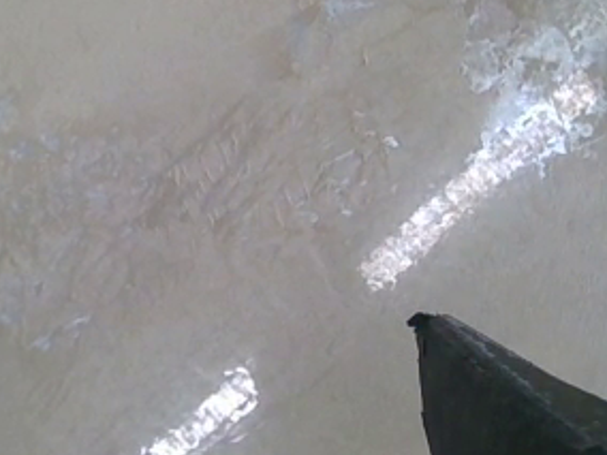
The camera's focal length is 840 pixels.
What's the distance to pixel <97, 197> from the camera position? Around 32.0 centimetres.
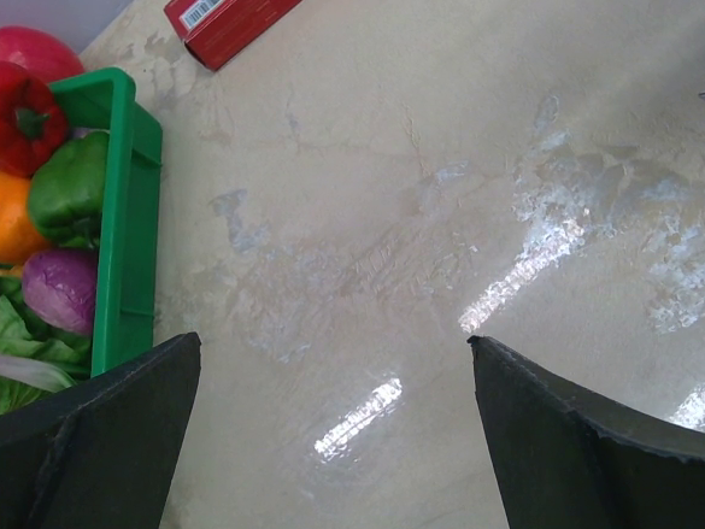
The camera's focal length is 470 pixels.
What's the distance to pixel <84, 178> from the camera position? Around 33.9 centimetres.
